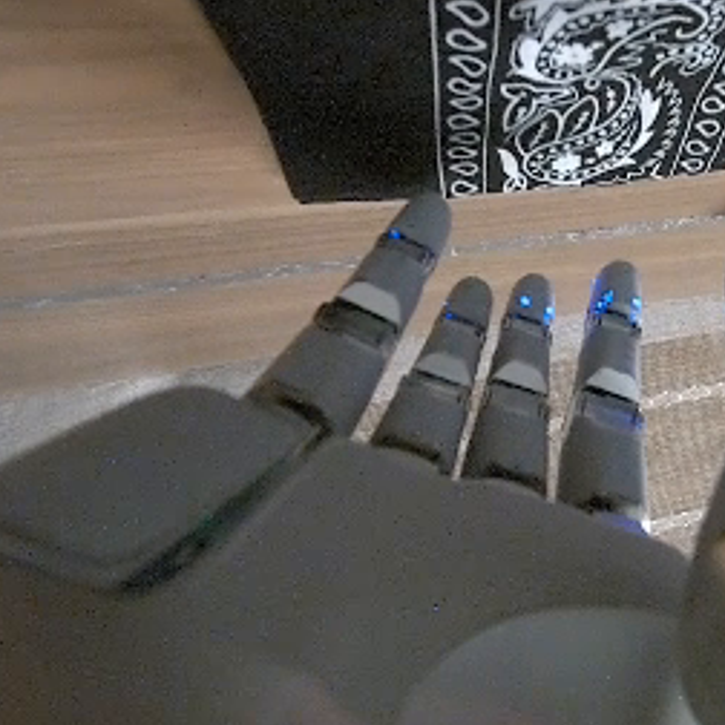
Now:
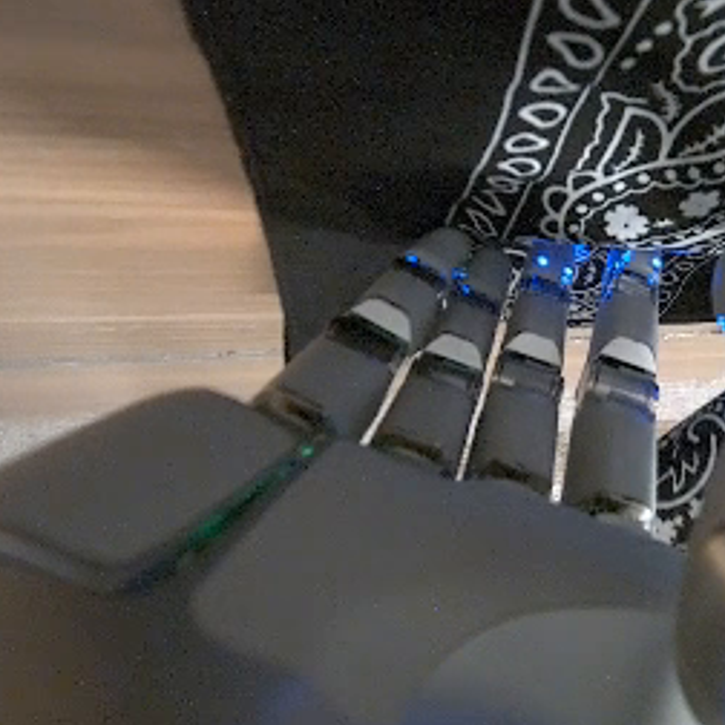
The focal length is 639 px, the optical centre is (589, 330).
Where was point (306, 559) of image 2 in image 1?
on the gripper
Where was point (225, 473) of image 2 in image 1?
on the gripper
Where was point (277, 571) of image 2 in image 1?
on the gripper
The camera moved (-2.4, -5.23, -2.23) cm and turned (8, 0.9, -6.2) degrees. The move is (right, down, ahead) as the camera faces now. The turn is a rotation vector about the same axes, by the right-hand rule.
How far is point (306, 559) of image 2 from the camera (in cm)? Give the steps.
Same point in image 1: it moves with the camera, so can't triangulate
Estimated depth ≈ 6.0 cm
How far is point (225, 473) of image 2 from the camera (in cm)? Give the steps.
Same point in image 1: it moves with the camera, so can't triangulate
Estimated depth ≈ 6.5 cm
